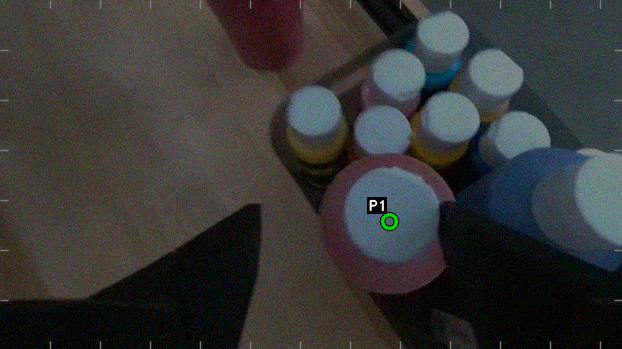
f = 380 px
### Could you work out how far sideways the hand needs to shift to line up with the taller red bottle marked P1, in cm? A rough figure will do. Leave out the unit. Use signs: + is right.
1

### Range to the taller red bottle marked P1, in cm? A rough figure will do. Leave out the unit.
11

